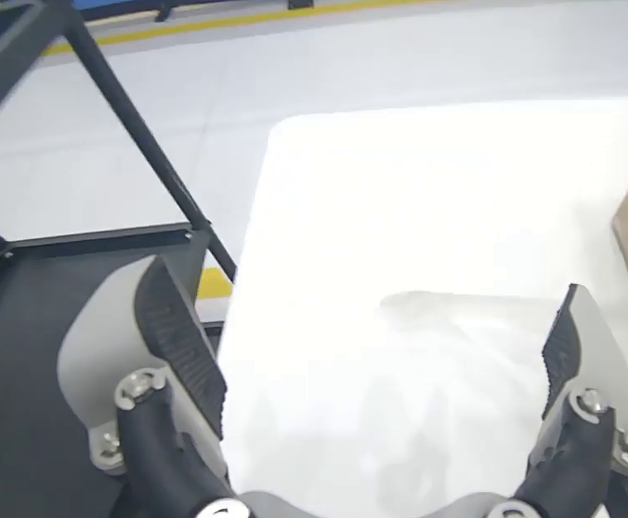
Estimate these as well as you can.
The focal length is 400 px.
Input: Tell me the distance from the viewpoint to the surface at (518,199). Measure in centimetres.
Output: 33.3 centimetres.
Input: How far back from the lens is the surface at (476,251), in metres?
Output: 0.312 metres.
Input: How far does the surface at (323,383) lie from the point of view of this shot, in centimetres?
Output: 27.8 centimetres.
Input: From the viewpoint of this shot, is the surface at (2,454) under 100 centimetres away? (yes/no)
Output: Yes.
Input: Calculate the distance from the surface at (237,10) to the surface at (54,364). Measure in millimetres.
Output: 2176 millimetres.
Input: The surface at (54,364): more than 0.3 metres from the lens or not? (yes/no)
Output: Yes.
